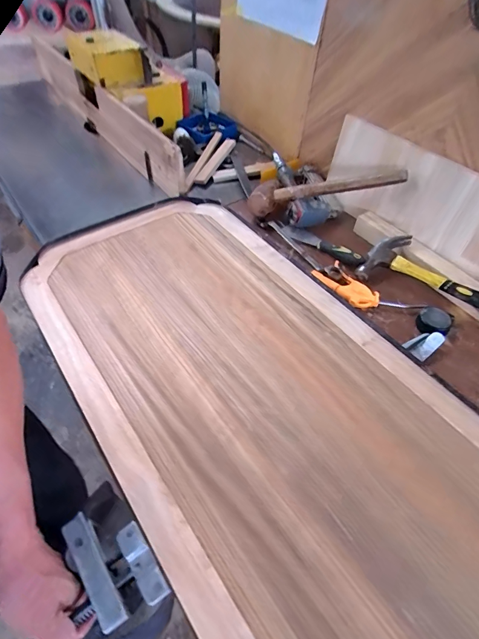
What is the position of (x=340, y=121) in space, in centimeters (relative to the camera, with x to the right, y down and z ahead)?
(22.1, -43.2, 80.7)

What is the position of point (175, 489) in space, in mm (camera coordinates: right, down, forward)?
(-78, 209, 455)

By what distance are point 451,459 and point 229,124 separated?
0.972m

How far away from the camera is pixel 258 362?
57.5 cm

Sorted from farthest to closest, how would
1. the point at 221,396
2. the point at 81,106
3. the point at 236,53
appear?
the point at 81,106 > the point at 236,53 > the point at 221,396

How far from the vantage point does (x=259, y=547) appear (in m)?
0.419

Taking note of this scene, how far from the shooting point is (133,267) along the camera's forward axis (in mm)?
693

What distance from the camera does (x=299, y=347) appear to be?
0.593 metres

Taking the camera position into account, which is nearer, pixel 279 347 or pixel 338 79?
pixel 279 347

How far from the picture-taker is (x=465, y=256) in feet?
2.370

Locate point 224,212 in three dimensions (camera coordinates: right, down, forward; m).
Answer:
(-0.033, -0.232, 0.799)

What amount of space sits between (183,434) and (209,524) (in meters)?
0.115

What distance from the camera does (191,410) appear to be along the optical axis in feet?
1.716

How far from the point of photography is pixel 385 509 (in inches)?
17.56

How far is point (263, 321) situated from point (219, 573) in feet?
1.181

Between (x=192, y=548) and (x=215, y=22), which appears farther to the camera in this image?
(x=215, y=22)

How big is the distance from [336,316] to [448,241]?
30.9 cm

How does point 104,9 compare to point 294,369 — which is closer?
point 294,369

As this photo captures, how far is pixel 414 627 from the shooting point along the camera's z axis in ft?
1.234

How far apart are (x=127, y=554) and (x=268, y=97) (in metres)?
0.959

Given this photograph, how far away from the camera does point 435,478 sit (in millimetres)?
469

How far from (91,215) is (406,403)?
0.747 meters

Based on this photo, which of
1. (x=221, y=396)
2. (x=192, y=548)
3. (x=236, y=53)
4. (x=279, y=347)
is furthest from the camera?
(x=236, y=53)
